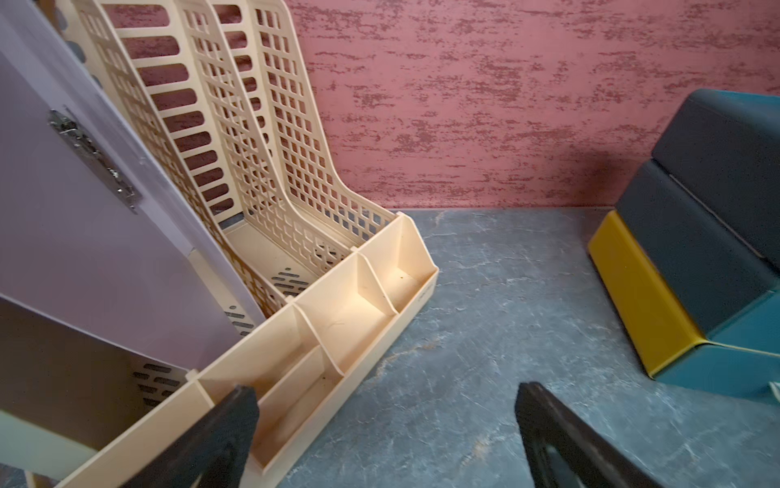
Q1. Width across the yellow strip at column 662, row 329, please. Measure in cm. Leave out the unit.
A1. 6.6

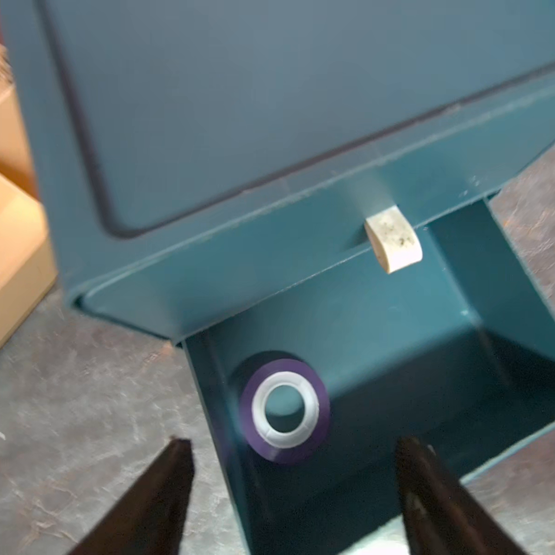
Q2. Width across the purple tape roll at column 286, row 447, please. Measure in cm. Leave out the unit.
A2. 5.7

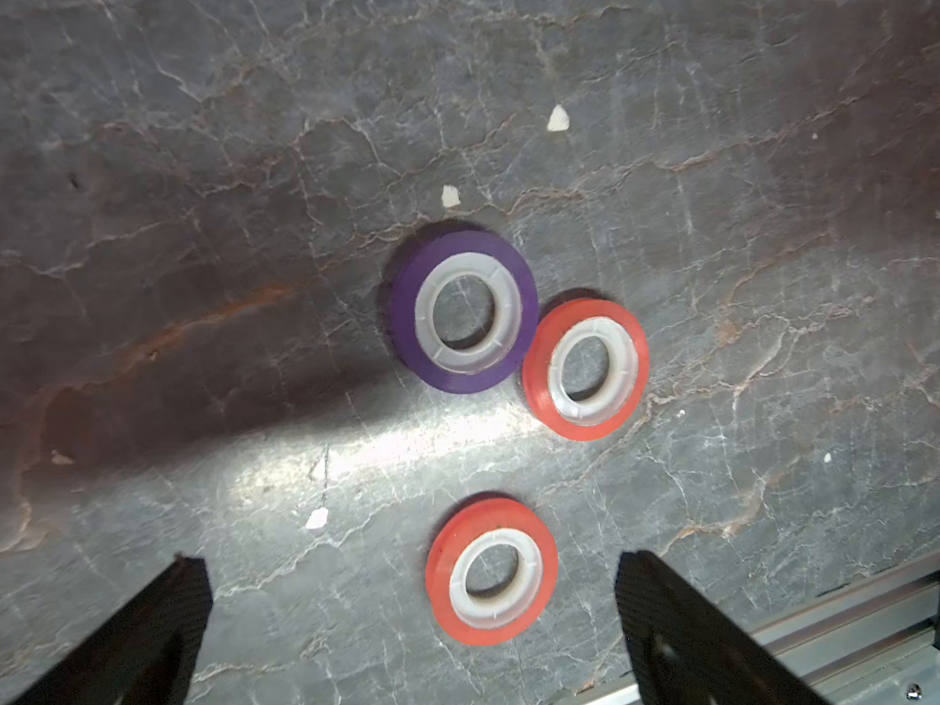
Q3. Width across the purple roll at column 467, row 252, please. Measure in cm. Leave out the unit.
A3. 5.3

